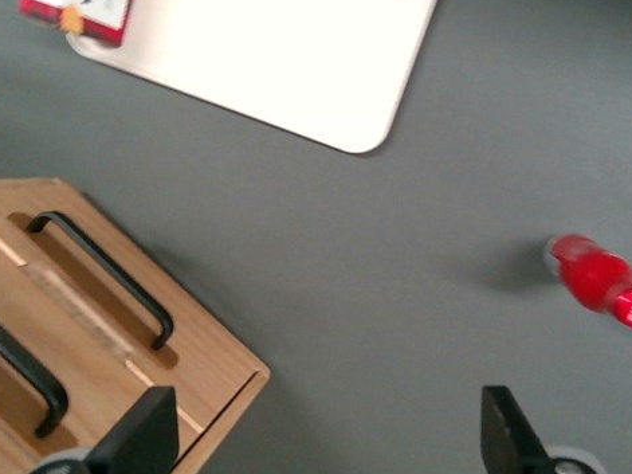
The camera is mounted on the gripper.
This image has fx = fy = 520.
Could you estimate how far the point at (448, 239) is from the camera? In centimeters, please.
Seen from the camera, the point at (448, 239) lies at a depth of 55.1 centimeters.
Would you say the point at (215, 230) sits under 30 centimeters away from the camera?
No.
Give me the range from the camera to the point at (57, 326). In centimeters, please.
Seen from the camera, the point at (57, 326) lies at a depth of 44.2 centimeters.
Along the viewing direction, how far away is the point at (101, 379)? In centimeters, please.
The camera depth at the point at (101, 379) is 42.9 centimeters.
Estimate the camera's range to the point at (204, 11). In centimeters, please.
The distance from the camera to the point at (204, 11) is 56.4 centimeters.
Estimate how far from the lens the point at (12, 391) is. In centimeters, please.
In this image, the depth of the point at (12, 391) is roughly 36.2 centimeters.
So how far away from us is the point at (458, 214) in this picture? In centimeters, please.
The range from the camera to the point at (458, 214) is 54.5 centimeters.
